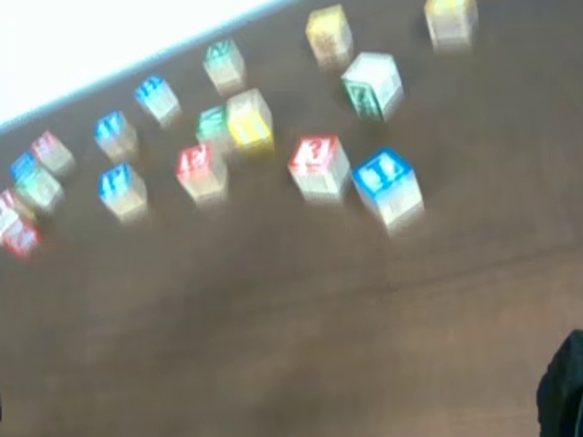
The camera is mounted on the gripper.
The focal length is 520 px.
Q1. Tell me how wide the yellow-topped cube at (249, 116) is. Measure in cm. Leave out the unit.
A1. 3.7

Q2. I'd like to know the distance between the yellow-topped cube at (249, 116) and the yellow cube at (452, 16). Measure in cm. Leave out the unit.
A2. 17.8

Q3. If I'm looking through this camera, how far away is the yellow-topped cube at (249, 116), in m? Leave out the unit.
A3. 0.440

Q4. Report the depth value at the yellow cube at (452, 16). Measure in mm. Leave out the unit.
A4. 408

